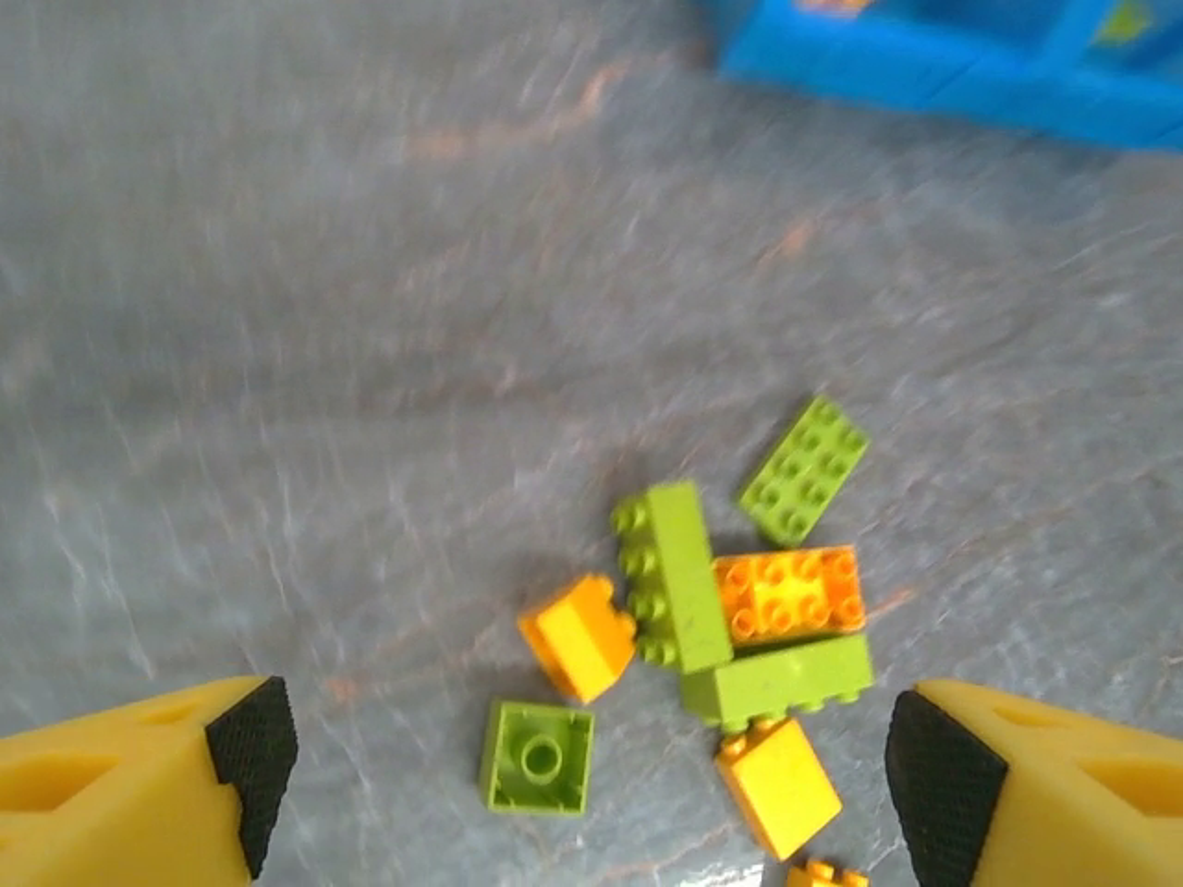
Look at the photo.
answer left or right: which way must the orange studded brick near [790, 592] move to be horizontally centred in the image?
Left
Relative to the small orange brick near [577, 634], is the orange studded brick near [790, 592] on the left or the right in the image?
Right
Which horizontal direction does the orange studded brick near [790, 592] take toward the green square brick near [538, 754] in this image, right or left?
Left
